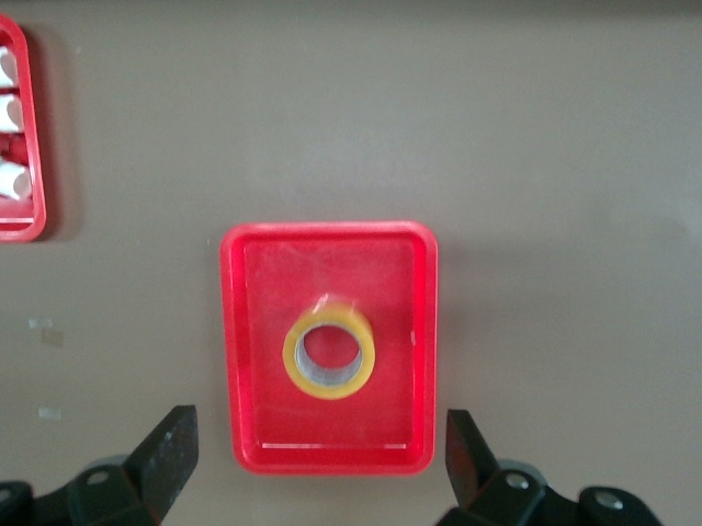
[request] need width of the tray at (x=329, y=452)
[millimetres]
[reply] 267
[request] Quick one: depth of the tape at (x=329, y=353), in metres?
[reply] 0.56
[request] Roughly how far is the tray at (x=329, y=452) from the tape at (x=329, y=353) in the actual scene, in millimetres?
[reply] 139
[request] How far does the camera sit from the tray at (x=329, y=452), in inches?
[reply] 23
